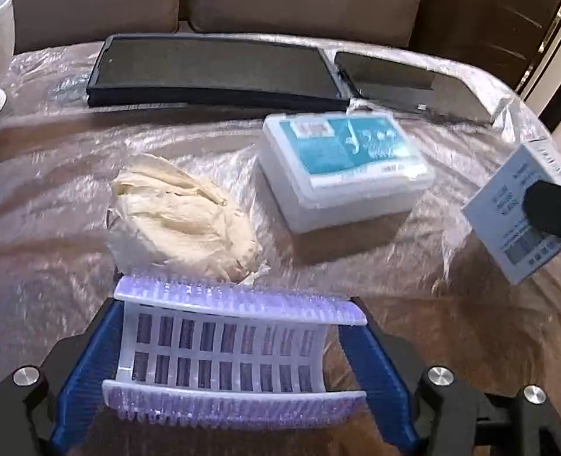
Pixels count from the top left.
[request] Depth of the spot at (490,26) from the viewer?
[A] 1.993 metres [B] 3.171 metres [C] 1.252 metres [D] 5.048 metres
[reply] C
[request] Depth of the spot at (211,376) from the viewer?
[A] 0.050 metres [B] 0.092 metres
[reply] B
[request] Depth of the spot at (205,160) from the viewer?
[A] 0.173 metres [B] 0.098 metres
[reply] A
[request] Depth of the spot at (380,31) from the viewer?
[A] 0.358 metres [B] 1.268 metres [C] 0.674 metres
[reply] B
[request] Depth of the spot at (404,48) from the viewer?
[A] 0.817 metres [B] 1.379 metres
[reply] B
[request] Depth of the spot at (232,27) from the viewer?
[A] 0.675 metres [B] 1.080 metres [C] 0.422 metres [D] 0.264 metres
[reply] B
